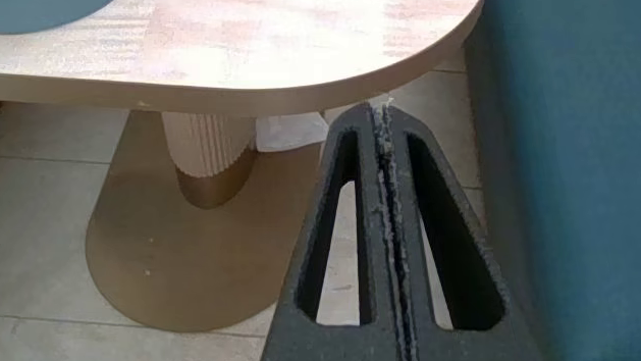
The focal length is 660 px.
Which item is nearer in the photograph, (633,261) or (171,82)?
(171,82)

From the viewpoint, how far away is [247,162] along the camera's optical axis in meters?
1.20

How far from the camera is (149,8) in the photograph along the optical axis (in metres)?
0.37

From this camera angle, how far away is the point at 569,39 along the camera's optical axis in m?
0.84

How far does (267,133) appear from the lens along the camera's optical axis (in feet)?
4.05

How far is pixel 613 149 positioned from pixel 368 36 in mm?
473

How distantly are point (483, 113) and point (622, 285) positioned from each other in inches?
16.27

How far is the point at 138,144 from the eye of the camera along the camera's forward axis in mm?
1277

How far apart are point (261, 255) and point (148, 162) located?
30.4cm

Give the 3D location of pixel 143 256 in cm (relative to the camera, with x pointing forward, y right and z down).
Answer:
(112.5, -30.4, 12.9)

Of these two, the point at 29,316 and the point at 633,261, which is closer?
the point at 633,261

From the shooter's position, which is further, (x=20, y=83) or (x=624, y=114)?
(x=624, y=114)

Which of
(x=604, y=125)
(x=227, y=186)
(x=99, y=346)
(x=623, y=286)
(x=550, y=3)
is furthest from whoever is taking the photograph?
(x=227, y=186)

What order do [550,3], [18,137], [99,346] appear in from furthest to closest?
1. [18,137]
2. [99,346]
3. [550,3]

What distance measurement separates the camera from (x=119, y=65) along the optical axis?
0.34 m

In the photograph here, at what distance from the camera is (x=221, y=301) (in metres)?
1.08

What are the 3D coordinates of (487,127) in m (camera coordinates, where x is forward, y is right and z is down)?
(0.947, 0.240, -0.077)

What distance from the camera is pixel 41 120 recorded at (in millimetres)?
1317

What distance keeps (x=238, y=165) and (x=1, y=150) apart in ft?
1.59

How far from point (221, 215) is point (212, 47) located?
0.85 m

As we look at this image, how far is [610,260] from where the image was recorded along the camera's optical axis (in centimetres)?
63.9

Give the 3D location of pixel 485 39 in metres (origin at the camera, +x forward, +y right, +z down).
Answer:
(0.959, 0.241, -0.208)

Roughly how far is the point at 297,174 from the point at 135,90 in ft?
2.95
